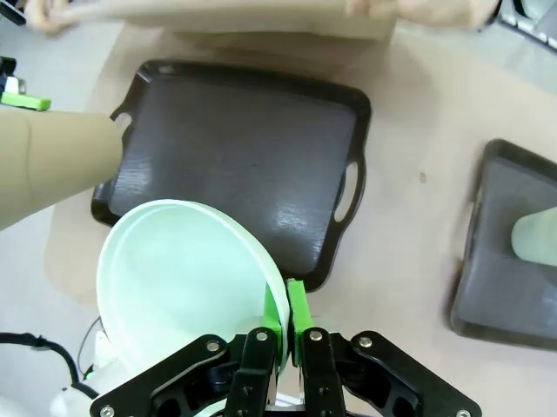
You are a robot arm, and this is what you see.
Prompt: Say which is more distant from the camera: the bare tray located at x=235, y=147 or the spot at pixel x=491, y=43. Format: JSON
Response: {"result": "spot at pixel x=491, y=43"}

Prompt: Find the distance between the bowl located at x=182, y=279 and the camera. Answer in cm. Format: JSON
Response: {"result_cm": 16.5}

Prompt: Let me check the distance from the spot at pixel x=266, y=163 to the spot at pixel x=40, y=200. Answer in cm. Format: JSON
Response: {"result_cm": 31.6}

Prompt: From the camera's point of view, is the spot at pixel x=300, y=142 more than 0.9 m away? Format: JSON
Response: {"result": false}

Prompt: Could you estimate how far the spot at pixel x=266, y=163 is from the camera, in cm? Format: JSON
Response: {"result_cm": 44.1}

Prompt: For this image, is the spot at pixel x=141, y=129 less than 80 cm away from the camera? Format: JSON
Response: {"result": true}

